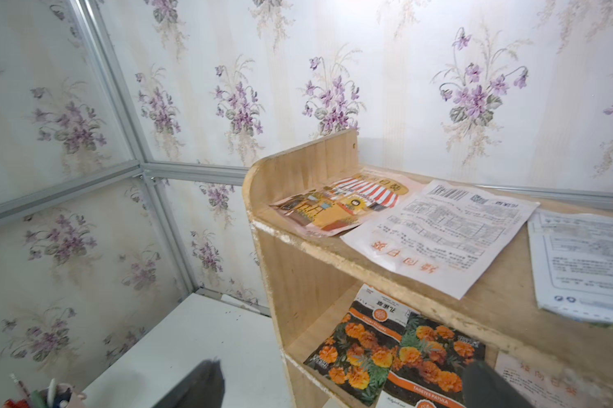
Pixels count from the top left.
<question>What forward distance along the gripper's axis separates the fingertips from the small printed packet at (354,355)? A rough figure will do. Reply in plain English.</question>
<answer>8in ahead.</answer>
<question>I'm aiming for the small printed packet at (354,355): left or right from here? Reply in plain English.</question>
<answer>Right, no doubt.</answer>
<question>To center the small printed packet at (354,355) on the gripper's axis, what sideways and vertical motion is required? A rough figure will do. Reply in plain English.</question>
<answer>It's 1in right and 10in down in the gripper's frame.</answer>
